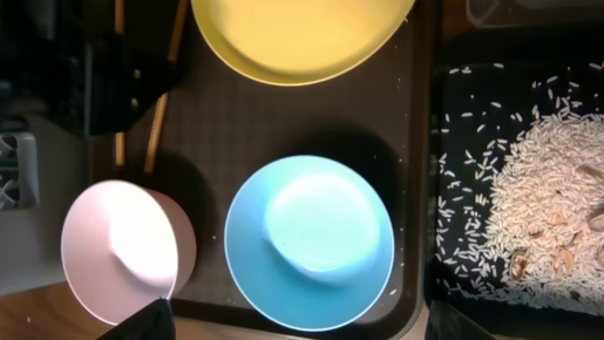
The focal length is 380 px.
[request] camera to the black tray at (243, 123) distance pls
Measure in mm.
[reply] 320 mm
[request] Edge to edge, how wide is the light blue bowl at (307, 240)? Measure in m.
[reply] 0.122 m
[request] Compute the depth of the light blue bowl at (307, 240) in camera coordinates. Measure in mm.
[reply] 301 mm
